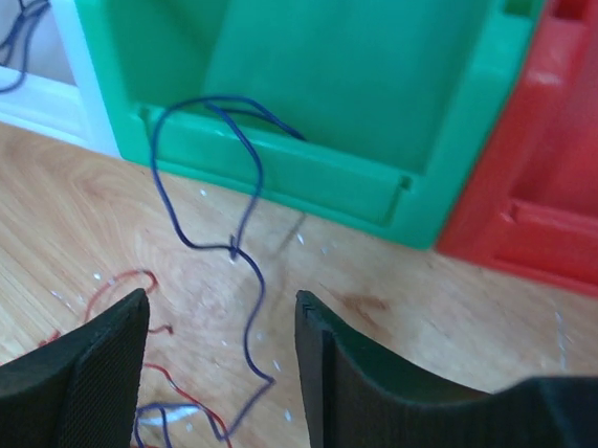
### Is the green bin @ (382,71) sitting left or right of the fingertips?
Right, that's it.

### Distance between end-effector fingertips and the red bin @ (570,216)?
About 10.3 cm straight-line.

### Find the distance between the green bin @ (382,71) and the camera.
17.9 cm or so.

